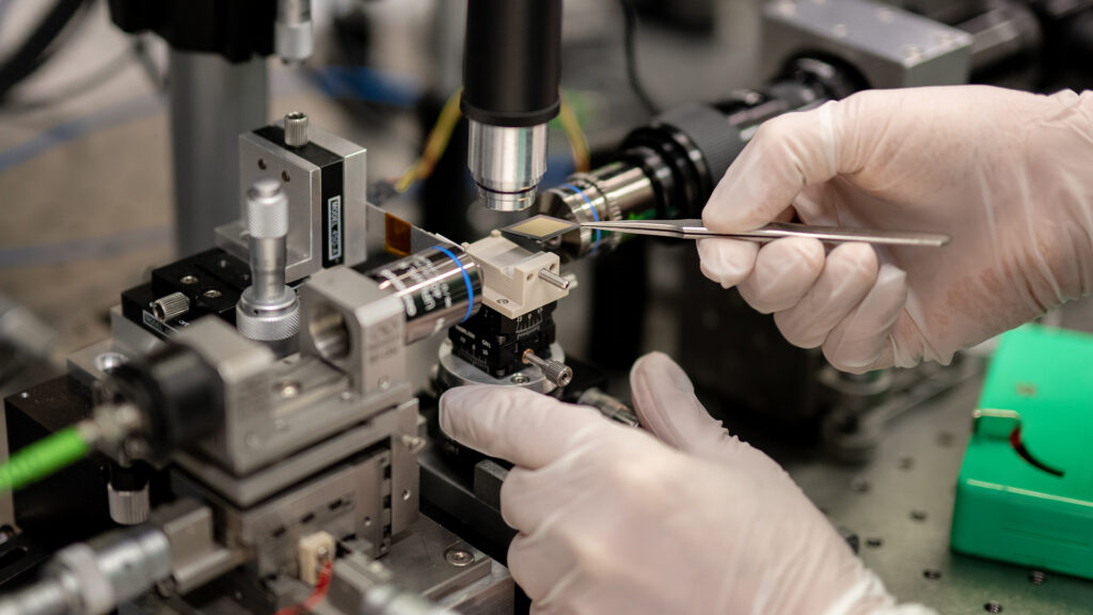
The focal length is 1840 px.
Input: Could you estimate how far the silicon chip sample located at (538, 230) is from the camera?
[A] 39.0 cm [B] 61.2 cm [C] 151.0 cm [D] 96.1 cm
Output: B
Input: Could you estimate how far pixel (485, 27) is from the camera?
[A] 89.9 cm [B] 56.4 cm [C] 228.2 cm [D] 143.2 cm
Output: B
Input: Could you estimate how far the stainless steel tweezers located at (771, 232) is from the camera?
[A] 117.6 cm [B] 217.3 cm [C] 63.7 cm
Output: C
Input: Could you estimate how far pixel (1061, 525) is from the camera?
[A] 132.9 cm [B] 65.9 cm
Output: B
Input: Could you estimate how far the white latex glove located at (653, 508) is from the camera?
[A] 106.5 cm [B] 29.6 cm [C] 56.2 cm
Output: C
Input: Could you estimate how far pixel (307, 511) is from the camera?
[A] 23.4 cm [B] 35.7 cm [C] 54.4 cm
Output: C
